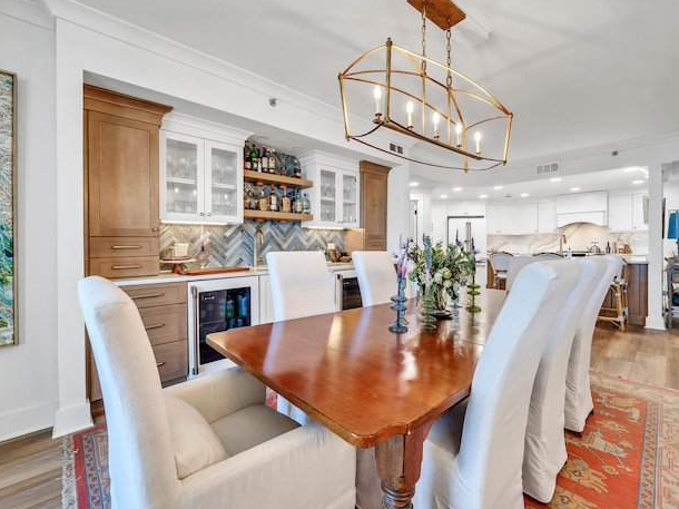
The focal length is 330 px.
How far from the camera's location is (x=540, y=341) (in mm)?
1060

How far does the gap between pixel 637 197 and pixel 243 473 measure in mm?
8834

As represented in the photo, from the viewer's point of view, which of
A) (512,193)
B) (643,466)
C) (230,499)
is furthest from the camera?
(512,193)

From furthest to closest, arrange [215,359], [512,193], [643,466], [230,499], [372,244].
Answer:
[512,193] → [372,244] → [215,359] → [643,466] → [230,499]

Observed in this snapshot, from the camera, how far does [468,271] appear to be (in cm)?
182

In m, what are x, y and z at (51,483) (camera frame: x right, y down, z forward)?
(-1.39, 1.11, 1.60)

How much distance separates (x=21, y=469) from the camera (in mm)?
1711

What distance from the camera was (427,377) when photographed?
1076 millimetres

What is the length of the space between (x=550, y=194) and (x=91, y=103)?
27.6 ft

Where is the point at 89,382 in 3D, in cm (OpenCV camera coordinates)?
(-165, 85, 219)

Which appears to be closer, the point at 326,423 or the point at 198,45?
the point at 326,423

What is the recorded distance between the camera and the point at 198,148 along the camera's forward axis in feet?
9.71

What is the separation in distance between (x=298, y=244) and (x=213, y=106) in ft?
5.99

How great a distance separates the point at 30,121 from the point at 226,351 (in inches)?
81.7

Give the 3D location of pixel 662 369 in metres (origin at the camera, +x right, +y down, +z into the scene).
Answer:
(2.98, 1.06, 2.99)

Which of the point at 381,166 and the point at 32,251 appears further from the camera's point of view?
the point at 381,166

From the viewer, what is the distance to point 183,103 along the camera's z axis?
2.60m

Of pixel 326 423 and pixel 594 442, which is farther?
pixel 594 442

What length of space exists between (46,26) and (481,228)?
8.49 metres

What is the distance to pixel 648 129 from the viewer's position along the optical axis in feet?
13.3

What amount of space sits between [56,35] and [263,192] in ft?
6.55

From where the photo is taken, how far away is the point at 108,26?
217 cm

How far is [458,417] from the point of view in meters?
1.27
